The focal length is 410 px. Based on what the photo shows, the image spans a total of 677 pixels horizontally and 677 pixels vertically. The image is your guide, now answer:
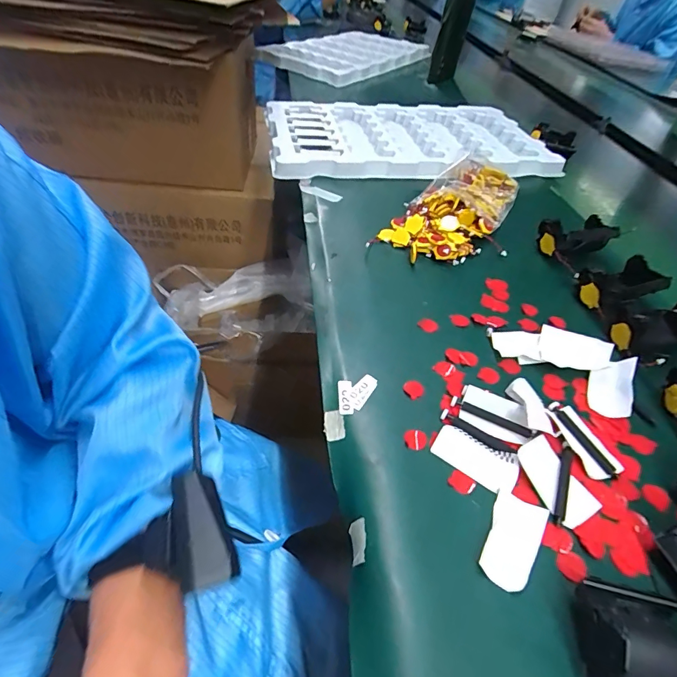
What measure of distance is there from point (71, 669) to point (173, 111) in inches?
34.52

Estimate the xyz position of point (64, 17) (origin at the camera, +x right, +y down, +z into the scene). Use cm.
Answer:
(-42.1, -49.4, 63.5)

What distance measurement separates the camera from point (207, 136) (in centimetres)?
87.6

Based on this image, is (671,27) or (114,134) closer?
(114,134)

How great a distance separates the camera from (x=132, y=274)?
1.026ft

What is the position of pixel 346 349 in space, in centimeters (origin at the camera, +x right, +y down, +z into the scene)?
(0.7, 0.9, 34.8)

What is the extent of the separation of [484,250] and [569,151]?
36.8cm

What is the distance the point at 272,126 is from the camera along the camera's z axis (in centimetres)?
63.4

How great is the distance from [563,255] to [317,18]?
1407 mm

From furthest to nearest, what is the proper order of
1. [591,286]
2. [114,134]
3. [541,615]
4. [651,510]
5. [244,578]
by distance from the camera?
[114,134] > [591,286] > [244,578] > [651,510] > [541,615]

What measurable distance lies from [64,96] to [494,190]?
822 millimetres

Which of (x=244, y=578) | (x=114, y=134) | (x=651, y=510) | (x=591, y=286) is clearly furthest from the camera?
(x=114, y=134)

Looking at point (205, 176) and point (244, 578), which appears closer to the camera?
point (244, 578)

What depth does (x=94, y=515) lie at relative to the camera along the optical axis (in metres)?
0.25

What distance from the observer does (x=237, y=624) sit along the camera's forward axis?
325 mm

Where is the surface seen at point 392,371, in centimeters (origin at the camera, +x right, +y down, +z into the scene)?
(4.4, 2.7, 33.3)

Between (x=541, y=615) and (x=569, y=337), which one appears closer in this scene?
(x=541, y=615)

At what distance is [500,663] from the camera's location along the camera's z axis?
0.21 metres

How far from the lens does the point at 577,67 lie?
122.7 cm

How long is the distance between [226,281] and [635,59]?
1321mm

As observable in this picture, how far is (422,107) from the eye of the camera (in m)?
0.75

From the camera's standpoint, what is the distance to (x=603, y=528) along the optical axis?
25.7 centimetres

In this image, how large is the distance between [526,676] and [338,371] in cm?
21.3
